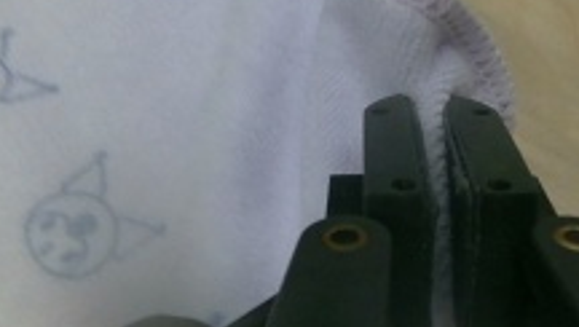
**Question:** I want to know how far pixel (247, 290) is from the camera. I need it in cm. Digits only.
**Answer:** 11.2

**Question:** Where in the image do you see the cloth, and how far from the camera (in cm)? It may not be in the frame, in which case answer "unknown".
**Answer:** (143, 17), 17.7 cm

